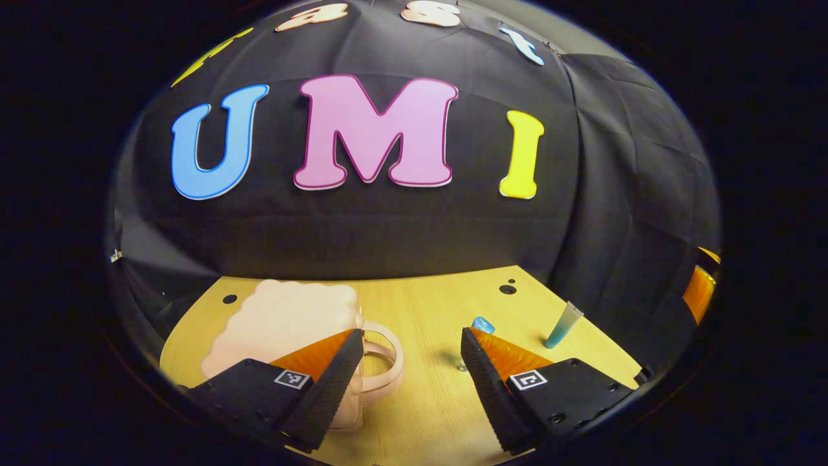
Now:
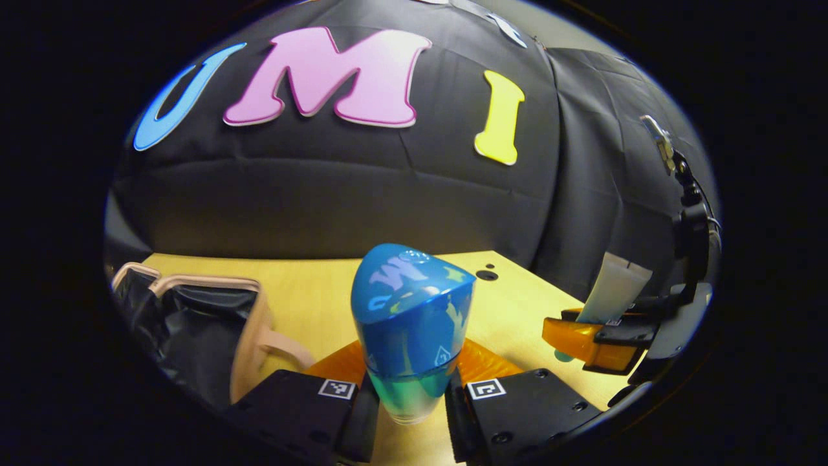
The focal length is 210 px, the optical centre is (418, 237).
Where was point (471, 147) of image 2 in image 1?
[497, 191]
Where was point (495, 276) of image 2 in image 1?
[514, 290]
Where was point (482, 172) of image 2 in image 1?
[506, 208]
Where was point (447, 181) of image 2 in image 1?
[478, 219]
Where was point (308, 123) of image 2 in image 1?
[368, 187]
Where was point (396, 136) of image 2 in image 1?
[438, 192]
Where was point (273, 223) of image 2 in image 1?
[346, 257]
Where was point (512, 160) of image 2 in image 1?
[532, 194]
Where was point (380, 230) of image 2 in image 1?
[428, 258]
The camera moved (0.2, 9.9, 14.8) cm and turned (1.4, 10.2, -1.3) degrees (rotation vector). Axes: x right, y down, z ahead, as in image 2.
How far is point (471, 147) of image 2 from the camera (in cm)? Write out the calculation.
In image 1: (497, 191)
Lens distortion: too large to triangulate
Depth by eye ≈ 41.6 cm
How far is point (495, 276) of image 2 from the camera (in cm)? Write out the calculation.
In image 1: (514, 290)
Lens distortion: too large to triangulate
Depth by eye ≈ 45.5 cm
